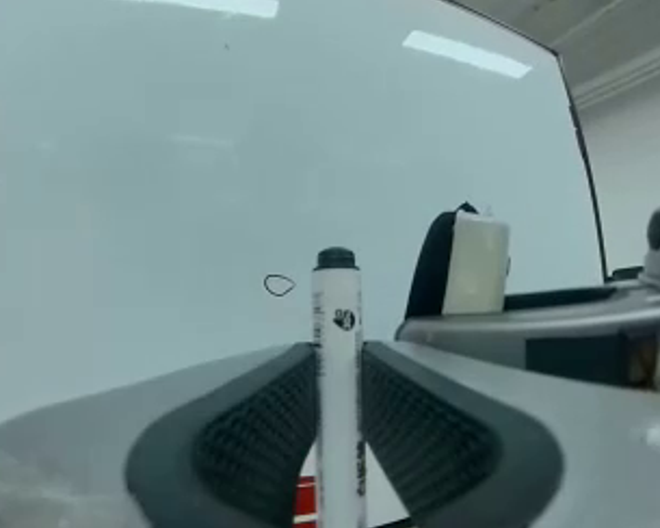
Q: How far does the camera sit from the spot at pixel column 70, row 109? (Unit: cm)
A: 29.0cm
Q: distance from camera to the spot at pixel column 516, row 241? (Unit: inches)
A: 20.9in
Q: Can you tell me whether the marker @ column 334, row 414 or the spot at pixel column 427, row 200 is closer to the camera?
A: The marker @ column 334, row 414
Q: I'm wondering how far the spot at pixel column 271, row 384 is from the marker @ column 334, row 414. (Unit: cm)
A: 3.9cm
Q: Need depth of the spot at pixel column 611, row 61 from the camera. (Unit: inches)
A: 86.7in
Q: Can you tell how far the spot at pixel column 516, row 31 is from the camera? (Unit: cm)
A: 59.4cm
